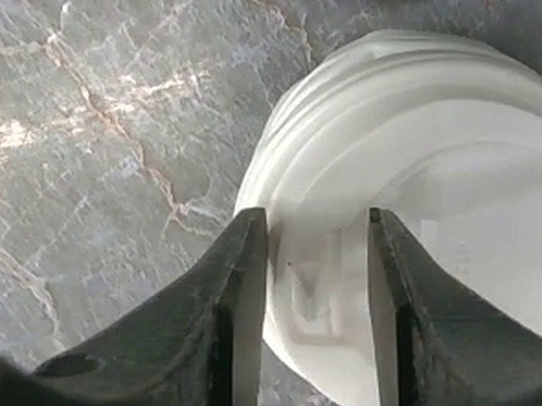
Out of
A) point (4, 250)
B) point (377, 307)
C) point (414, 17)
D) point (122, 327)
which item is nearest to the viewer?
point (122, 327)

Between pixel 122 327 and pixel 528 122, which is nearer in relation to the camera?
pixel 122 327

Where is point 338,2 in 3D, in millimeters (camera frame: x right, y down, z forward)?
(16, -48, 168)

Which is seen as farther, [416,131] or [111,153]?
[111,153]

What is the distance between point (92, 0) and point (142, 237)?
62 mm

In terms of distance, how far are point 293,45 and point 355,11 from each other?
17mm

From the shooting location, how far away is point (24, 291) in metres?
0.201

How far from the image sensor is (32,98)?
0.591 feet

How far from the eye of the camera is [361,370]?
6.31 inches

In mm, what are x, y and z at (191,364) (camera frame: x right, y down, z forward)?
(-8, 17, 78)

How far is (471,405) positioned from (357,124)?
9.0 centimetres

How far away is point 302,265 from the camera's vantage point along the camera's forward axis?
15.0 centimetres

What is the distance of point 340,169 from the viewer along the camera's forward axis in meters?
0.140

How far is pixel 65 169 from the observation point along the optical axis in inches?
7.37

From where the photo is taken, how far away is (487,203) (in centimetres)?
14.4

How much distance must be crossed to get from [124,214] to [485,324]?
0.400 feet

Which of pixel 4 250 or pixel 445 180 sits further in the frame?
pixel 4 250

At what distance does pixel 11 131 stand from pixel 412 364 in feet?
0.434

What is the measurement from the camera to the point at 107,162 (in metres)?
0.186

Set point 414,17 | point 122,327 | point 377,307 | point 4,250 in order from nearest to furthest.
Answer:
point 122,327, point 377,307, point 414,17, point 4,250

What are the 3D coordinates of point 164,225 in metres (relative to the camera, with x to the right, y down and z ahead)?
(-0.028, 0.005, 0.193)

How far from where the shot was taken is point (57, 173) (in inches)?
7.39
